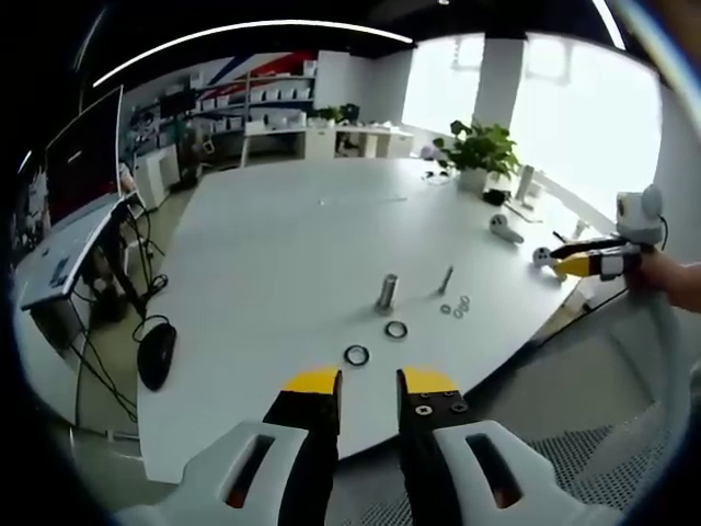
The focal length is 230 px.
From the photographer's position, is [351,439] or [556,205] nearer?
[351,439]

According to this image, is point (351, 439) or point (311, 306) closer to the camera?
point (351, 439)

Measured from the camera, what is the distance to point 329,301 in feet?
1.202

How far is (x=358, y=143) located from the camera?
381.7 cm

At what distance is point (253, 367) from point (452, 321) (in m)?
0.311

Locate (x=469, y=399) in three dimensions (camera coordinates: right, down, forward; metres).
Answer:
(0.140, 0.179, 0.256)

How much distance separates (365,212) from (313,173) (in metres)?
0.407

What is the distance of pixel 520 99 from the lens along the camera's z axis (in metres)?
1.667

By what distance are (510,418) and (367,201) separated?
2.168 ft

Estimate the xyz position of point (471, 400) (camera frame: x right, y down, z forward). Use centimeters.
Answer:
(14.3, 18.0, 25.3)

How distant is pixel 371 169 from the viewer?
1.023m

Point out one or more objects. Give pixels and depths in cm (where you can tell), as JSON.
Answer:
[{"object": "thick stud", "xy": [387, 293], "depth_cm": 33.8}, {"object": "black mouse", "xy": [157, 353]}, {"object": "white table", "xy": [273, 252], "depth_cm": 44.9}, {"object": "thin threaded stud", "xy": [445, 281], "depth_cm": 39.2}]

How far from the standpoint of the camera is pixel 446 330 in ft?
1.125

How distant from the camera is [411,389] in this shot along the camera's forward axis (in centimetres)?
8.3

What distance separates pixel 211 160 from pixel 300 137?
2184mm

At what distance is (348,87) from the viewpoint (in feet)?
13.198

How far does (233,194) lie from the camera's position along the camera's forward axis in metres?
0.679

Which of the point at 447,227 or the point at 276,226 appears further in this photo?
the point at 447,227
